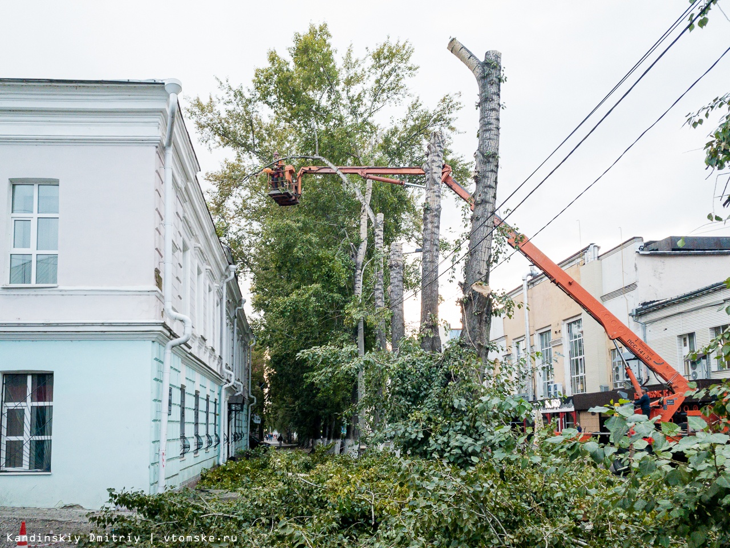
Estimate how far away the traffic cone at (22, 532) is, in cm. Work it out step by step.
Endpoints: (22, 520), (22, 547)
Physical span: about 28.1 cm
Apparent span = 547 - 520 = 27 px
Focal length: about 690 px
Distance = focal length * physical span / apparent span = 690 * 28.1 / 27 = 718.1 cm
